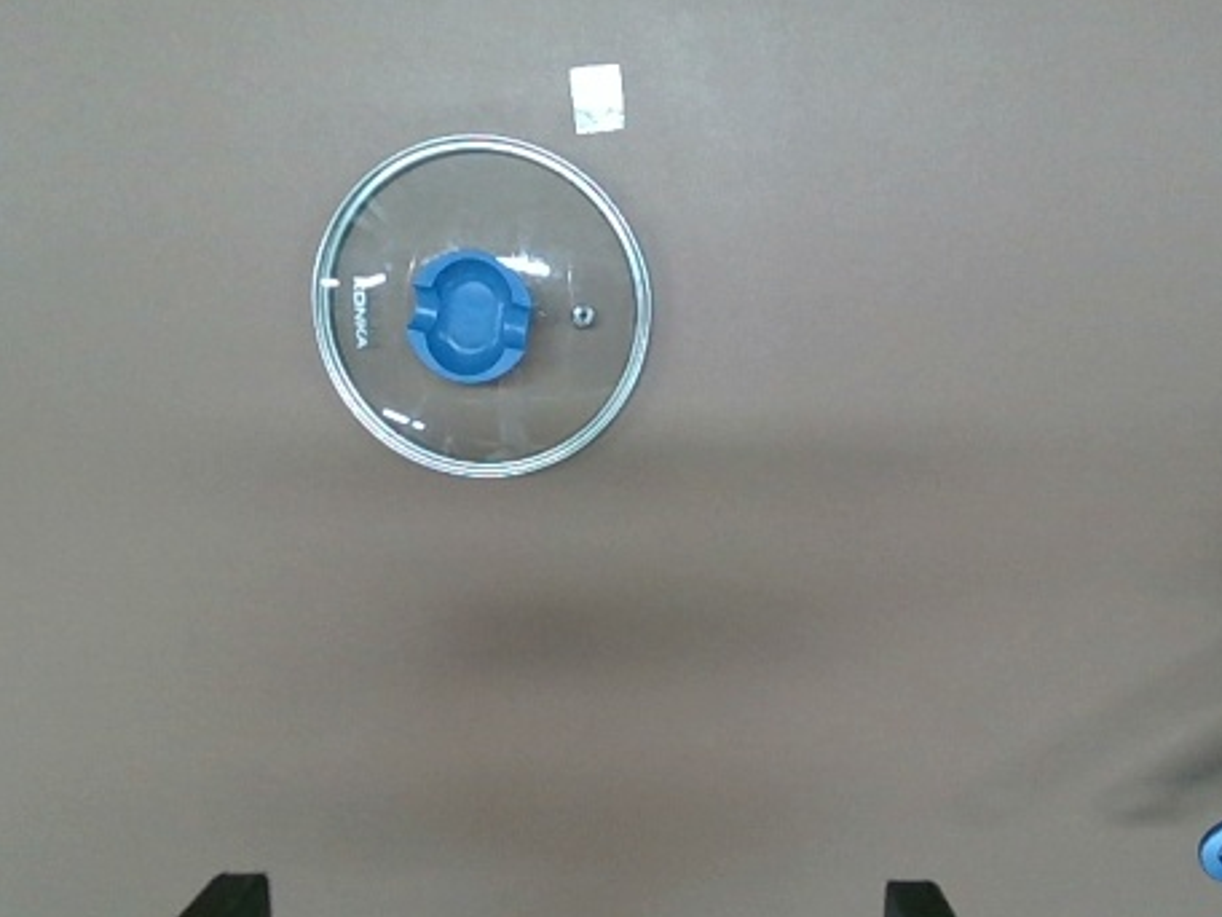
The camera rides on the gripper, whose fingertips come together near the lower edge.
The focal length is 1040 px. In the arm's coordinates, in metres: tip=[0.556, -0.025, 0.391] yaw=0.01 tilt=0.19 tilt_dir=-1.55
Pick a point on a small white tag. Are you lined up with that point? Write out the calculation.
Small white tag: pixel (596, 84)
Going straight down, the gripper lands at: (625, 412)
Offset right in the picture ≈ -0.009 m
Offset up in the picture ≈ 0.163 m
Picture right, in the arm's axes = (cos(yaw), sin(yaw)) = (cos(0.01), sin(0.01)) = (1.000, 0.010)
Picture up, in the arm's axes = (-sin(yaw), cos(yaw)) = (-0.010, 1.000)
Move = offset right × picture right + offset up × picture up = -0.009 × (1.000, 0.010) + 0.163 × (-0.010, 1.000) = (-0.011, 0.163) m
Target = tip + move = (0.556, -0.025) + (-0.011, 0.163) = (0.545, 0.138) m
Length of the move = √((-0.011)² + 0.163²) = 0.163 m
Lined up (within 0.02 m)? 0.163 ≥ 0.02, so no
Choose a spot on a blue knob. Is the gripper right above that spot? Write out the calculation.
Blue knob: pixel (470, 320)
Going straight down, the gripper lands at: (625, 412)
Offset right in the picture ≈ -0.074 m
Offset up in the picture ≈ 0.053 m
Picture right, in the arm's axes = (cos(yaw), sin(yaw)) = (cos(0.01), sin(0.01)) = (1.000, 0.010)
Picture up, in the arm's axes = (-sin(yaw), cos(yaw)) = (-0.010, 1.000)
Move = offset right × picture right + offset up × picture up = -0.074 × (1.000, 0.010) + 0.053 × (-0.010, 1.000) = (-0.075, 0.052) m
Target = tip + move = (0.556, -0.025) + (-0.075, 0.052) = (0.481, 0.027) m
Length of the move = √((-0.075)² + 0.052²) = 0.091 m
Lined up (within 0.02 m)? 0.091 ≥ 0.02, so no
